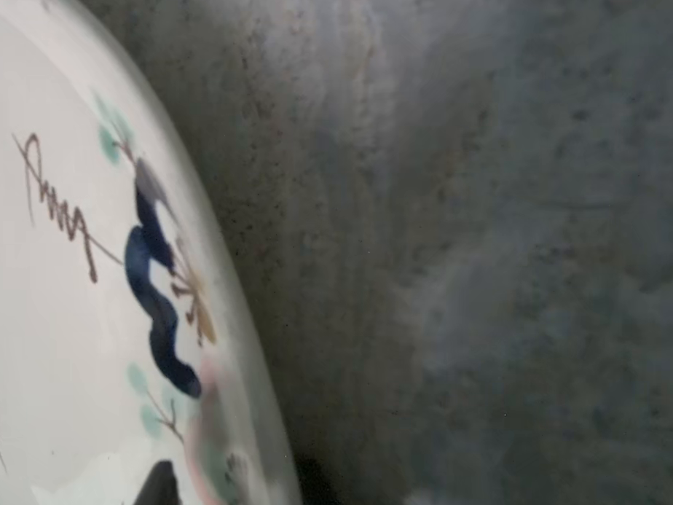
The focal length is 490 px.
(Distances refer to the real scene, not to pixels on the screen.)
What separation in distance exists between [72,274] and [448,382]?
3.39 inches

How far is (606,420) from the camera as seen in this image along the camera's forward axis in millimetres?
72

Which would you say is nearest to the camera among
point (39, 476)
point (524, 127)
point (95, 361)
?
point (524, 127)

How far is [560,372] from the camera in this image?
7.3cm

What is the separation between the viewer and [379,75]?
7.2 cm

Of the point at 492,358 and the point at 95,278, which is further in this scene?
the point at 95,278

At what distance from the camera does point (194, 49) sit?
8.6 centimetres

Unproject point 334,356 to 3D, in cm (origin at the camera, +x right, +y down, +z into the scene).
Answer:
(-0.1, 1.7, 8.9)

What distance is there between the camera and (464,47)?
6.6 centimetres

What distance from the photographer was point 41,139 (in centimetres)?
10.2

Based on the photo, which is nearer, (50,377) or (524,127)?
(524,127)

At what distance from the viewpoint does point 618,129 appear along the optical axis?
6.2 centimetres

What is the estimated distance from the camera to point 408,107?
7.1cm

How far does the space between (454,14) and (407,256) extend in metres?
0.032

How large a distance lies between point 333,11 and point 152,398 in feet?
0.270

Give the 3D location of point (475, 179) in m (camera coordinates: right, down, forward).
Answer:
(0.018, -0.009, 0.070)

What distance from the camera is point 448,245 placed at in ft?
0.244

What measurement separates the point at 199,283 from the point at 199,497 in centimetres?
5.3

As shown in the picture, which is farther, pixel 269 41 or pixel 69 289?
pixel 69 289

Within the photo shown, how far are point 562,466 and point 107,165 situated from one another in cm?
8.7

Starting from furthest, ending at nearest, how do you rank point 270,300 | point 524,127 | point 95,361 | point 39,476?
1. point 39,476
2. point 95,361
3. point 270,300
4. point 524,127

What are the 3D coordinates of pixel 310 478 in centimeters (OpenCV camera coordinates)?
(-0.6, 3.8, 9.4)

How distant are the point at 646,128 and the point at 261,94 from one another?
2.03 inches
